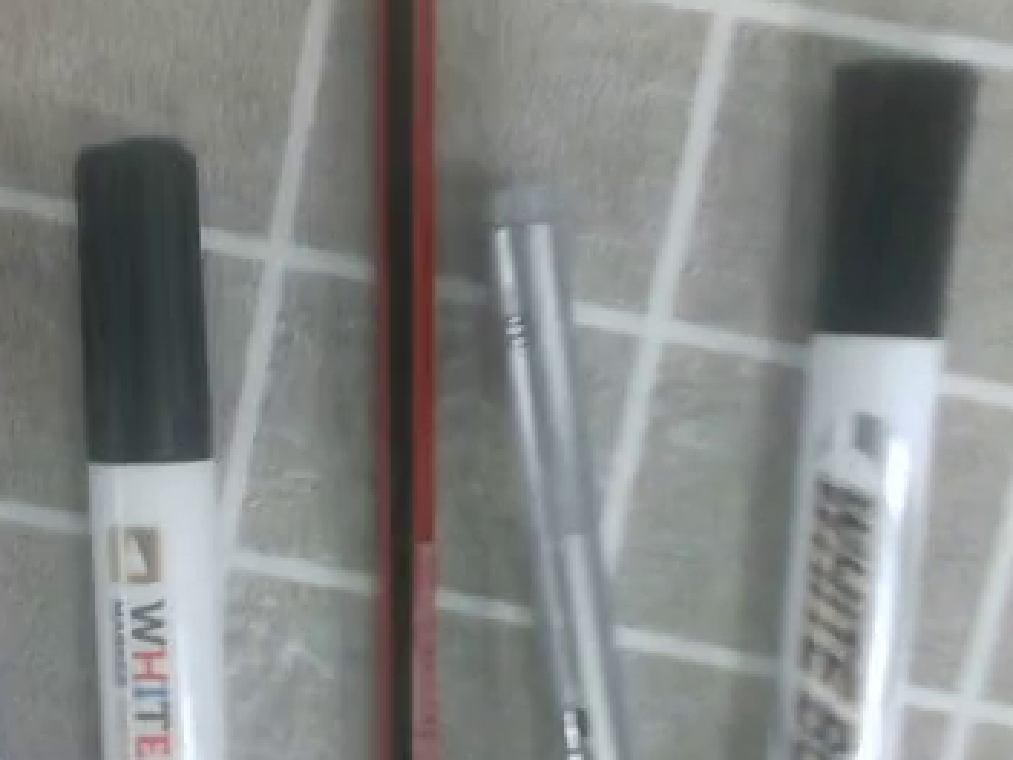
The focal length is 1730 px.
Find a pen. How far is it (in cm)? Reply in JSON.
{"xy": [902, 119], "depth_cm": 19.9}
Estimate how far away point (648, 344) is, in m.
0.219
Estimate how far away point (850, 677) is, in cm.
21.1
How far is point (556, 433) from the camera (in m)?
0.215
